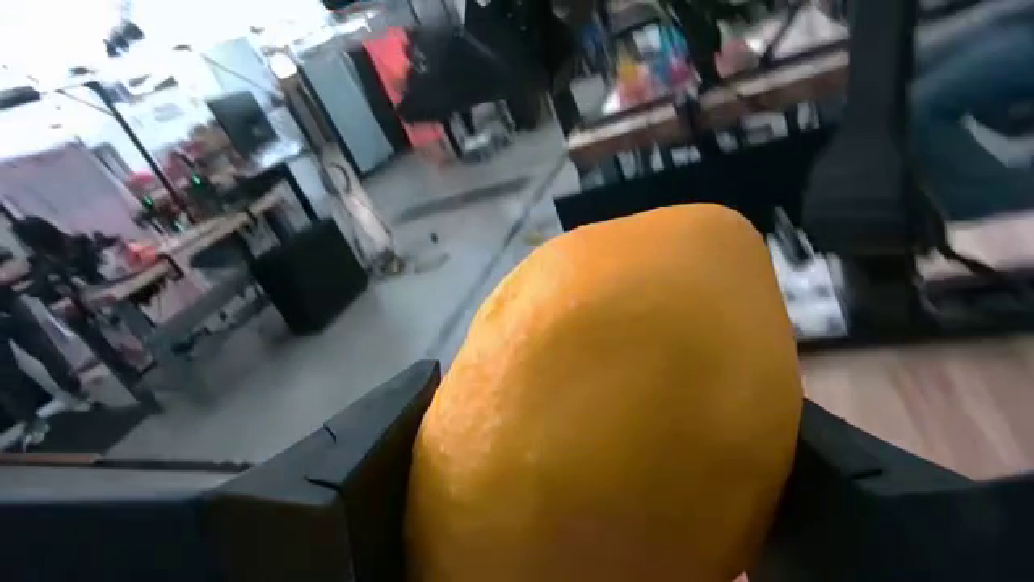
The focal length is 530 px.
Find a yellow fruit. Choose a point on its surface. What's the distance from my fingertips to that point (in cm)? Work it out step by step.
Where the fingertips would meet: pixel (569, 387), depth ≈ 11.0 cm
Yellow fruit: pixel (608, 437), depth ≈ 6.1 cm
Ahead = object depth − fingertip depth = 6.1 − 11.0 = -4.9 cm
Right of the fingertips ≈ 0.0 cm
Down from the fingertips ≈ -0.2 cm
Total distance = √(ahead² + right² + down²) = √((-4.9)² + 0.0² + (-0.2)²) = 4.9 cm
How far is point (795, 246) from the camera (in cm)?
57.5
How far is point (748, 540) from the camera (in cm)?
6.7
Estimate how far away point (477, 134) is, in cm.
545.1
